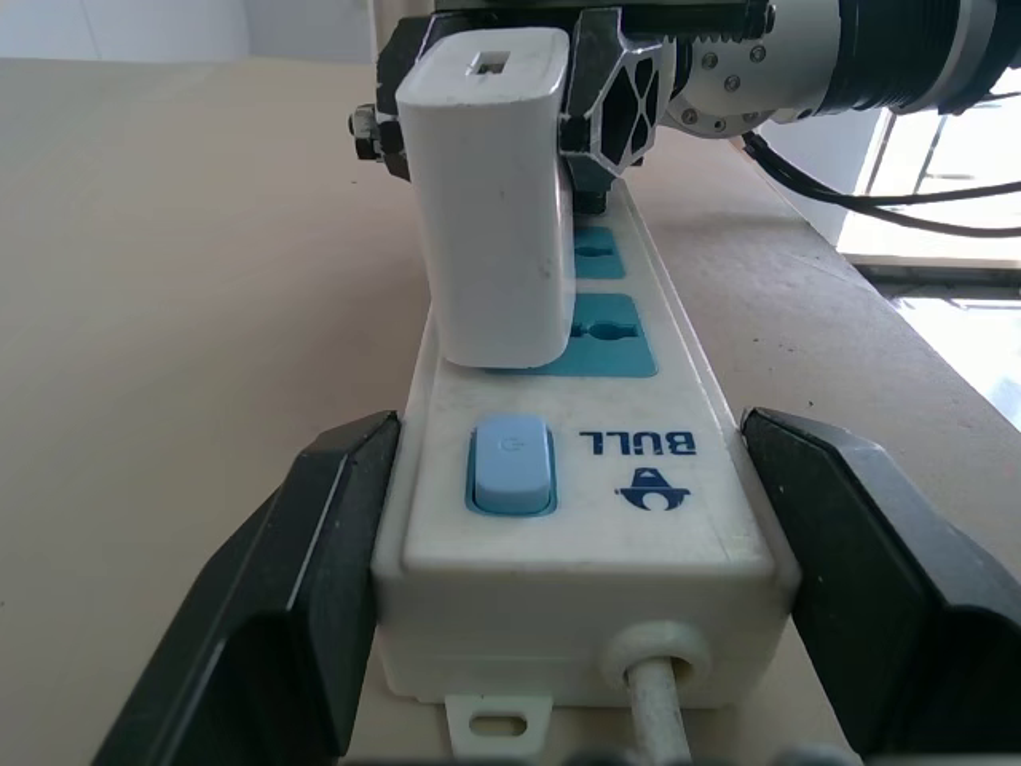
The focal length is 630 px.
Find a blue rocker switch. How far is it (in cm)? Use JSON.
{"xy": [512, 479], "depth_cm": 9.1}
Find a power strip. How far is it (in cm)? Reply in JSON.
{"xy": [516, 615], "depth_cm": 8.6}
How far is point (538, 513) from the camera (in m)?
0.090
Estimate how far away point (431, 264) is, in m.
0.102
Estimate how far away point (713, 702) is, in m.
0.097
